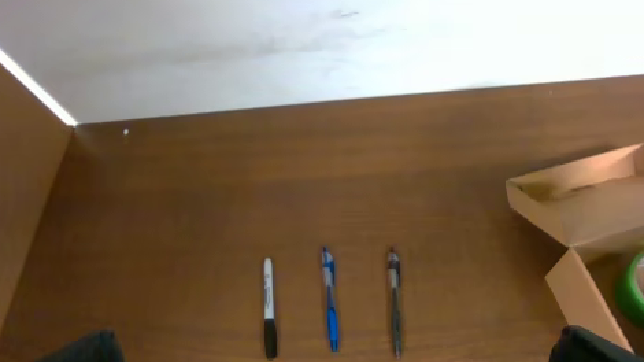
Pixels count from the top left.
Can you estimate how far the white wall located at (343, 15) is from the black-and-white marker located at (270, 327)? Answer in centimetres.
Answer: 42.8
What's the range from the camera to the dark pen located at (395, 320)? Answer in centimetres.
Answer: 55.7
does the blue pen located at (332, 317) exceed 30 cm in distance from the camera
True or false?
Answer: true
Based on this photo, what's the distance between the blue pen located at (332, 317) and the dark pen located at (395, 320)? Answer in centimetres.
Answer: 8.1
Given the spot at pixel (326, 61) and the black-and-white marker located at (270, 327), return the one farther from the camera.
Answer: spot at pixel (326, 61)
